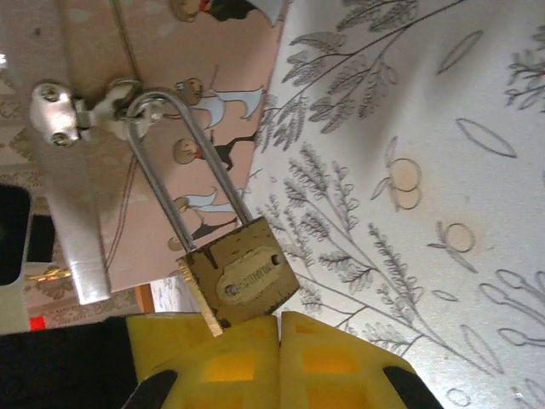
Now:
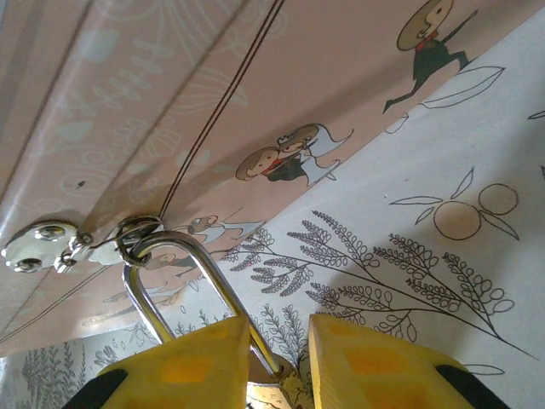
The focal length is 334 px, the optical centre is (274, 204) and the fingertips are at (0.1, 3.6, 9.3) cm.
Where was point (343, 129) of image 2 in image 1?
out of view
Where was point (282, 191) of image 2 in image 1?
[250, 42]
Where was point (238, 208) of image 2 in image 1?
[212, 66]
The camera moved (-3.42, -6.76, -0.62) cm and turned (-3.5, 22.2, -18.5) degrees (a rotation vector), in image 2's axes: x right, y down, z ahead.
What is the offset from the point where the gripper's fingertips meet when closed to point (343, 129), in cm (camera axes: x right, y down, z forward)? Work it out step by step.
Same point in image 1: out of view, so can't triangulate
Estimated depth ≈ 9.0 cm
Right of the camera = (x − centre x) × depth ÷ focal length = (343 − 274) × 9.0 ÷ 334 = 1.9 cm
Down from the camera = (y − centre y) × depth ÷ focal length = (129 − 204) × 9.0 ÷ 334 = -2.0 cm
From the fingertips = (right, down, depth) − fingertips = (1.9, -2.0, 9.0) − (0.1, 3.6, 9.3) = (1.8, -5.6, -0.3) cm
Is that point where the fingertips would close? no
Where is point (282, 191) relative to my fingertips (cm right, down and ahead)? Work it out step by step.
Same point in image 1: (250, 42)
Lens distortion: small
Corrected for the turn = (250, 42) rotated by (3.5, -22.2, 18.5) degrees = (174, -19)
Disparity in y = -19 − 191 = -210 px
Pixels from centre = -19 − 204 = -223 px
Depth = (focal length × move down − pixels from centre × move ahead) ÷ disparity = (334 × (-6.76) − (-223) × (-0.62)) ÷ (-210) = (-2257.84 − 138.26) ÷ (-210) = -2396.1 ÷ (-210) = 11.4 cm
Right of the camera = (x − centre x) × depth ÷ focal length = (282 − 274) × 11.4 ÷ 334 = 0.3 cm
Down from the camera = (y − centre y) × depth ÷ focal length = (191 − 204) × 11.4 ÷ 334 = -0.4 cm
From the fingertips = (right, down, depth) − fingertips = (0.3, -0.4, 11.4) − (0.1, 3.6, 9.3) = (0.2, -4.0, 2.1) cm
Is that point where the fingertips would close? no
